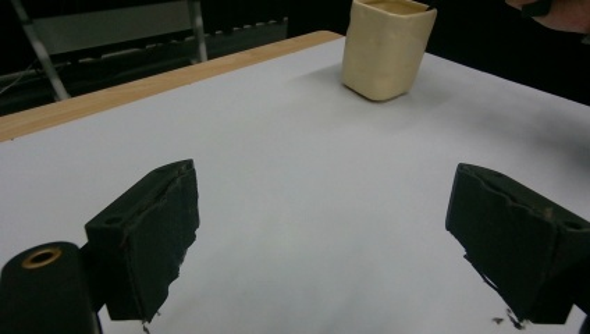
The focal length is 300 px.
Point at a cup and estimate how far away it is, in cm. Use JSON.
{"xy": [390, 28], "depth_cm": 34.1}
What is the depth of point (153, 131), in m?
0.328
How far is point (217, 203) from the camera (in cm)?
25.6
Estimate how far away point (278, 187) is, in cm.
27.6
